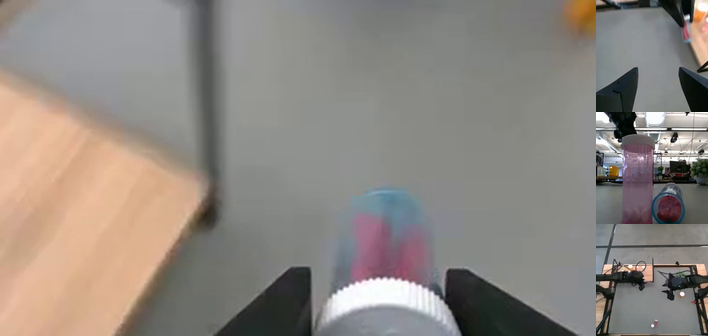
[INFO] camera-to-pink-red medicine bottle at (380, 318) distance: 3.4 inches
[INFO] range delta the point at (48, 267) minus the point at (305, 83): -4.5 inches
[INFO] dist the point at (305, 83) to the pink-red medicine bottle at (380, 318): 12.0 inches
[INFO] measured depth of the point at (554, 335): 2.9 inches
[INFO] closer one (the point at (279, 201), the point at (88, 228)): the point at (88, 228)
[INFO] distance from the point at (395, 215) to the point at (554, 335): 2.3 inches
